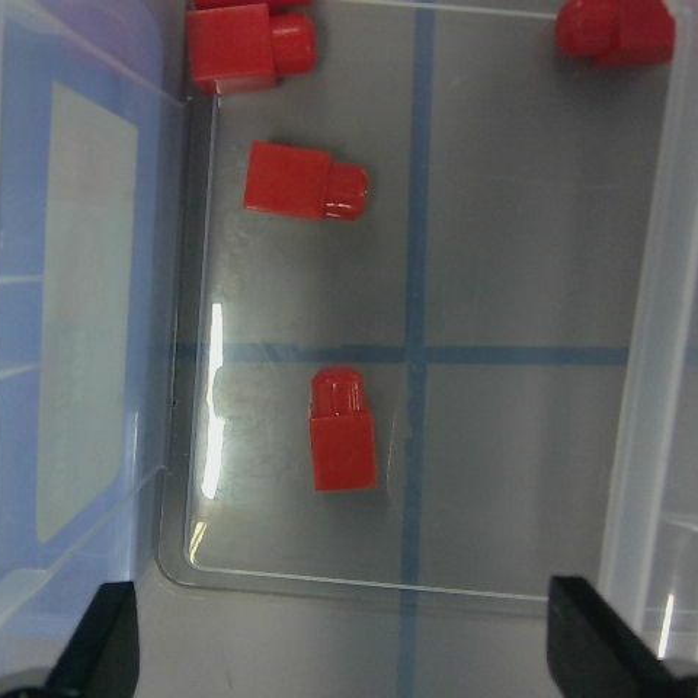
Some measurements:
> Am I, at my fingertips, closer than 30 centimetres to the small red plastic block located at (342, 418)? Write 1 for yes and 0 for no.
1
